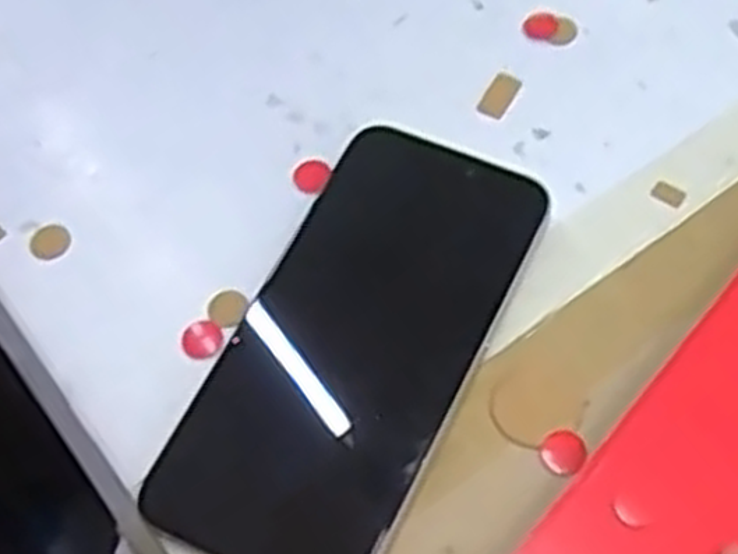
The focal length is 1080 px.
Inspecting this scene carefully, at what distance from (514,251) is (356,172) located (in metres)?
0.065

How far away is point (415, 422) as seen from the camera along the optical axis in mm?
326

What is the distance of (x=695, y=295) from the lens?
351 mm

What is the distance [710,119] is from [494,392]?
0.449 ft

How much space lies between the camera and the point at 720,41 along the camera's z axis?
409 millimetres

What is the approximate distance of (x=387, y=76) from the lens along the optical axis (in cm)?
41.2

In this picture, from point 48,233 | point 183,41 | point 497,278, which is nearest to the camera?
point 497,278

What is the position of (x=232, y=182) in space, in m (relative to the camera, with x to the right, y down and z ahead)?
(-0.049, -0.034, 0.395)

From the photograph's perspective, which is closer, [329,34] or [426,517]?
[426,517]

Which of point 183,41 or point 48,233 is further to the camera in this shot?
point 183,41

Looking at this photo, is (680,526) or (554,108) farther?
(554,108)

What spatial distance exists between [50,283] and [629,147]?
8.31 inches

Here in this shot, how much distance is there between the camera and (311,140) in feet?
1.320

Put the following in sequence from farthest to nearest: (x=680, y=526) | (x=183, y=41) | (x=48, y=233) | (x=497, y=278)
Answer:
(x=183, y=41) → (x=48, y=233) → (x=497, y=278) → (x=680, y=526)

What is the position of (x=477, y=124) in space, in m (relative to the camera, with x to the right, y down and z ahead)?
(0.040, -0.056, 0.398)

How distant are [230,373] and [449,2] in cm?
17.9

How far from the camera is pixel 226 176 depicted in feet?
1.303

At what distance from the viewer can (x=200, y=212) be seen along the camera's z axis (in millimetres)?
392

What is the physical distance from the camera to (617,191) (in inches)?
14.87

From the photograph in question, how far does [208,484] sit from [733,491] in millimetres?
154

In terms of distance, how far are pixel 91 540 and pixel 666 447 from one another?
0.941m

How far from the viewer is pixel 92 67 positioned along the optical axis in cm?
42.3

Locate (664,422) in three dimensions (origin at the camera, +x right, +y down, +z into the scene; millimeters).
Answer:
(87, 43, 313)
